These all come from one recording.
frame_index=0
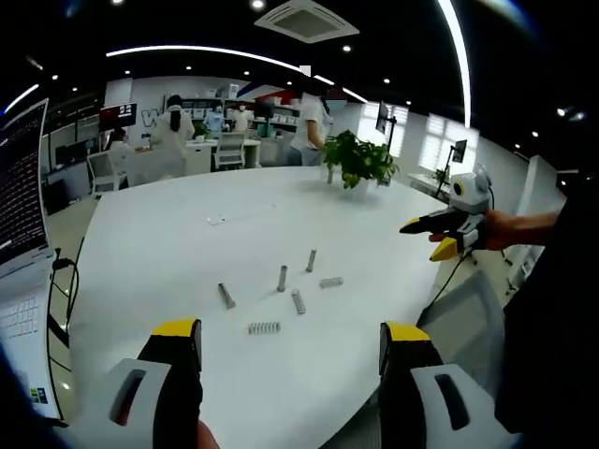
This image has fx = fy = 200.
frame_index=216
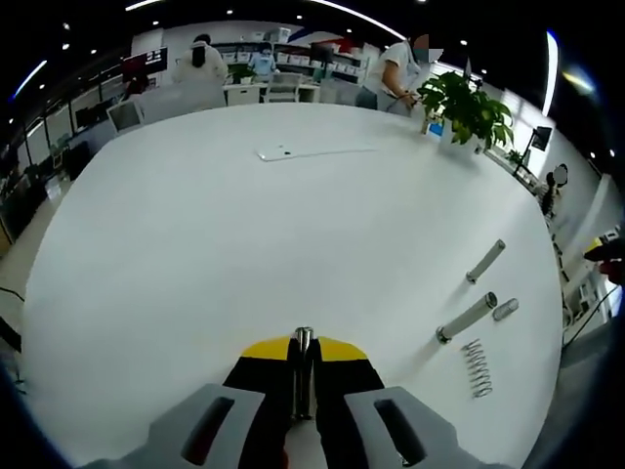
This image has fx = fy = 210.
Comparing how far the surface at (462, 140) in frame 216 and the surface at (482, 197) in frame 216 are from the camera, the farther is the surface at (462, 140) in frame 216.
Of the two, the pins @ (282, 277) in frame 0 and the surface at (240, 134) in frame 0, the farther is the surface at (240, 134) in frame 0.
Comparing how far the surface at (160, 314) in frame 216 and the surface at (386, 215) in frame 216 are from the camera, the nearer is the surface at (160, 314) in frame 216.
